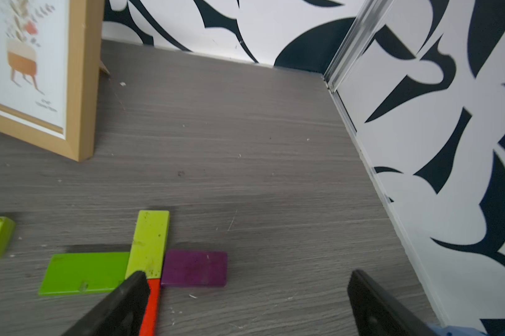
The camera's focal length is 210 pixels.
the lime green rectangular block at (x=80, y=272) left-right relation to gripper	Left
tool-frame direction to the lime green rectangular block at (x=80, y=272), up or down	Down
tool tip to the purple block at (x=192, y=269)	0.13 meters
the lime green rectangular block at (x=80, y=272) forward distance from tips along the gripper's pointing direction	0.05 meters
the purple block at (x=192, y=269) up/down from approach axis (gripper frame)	0.09 meters down
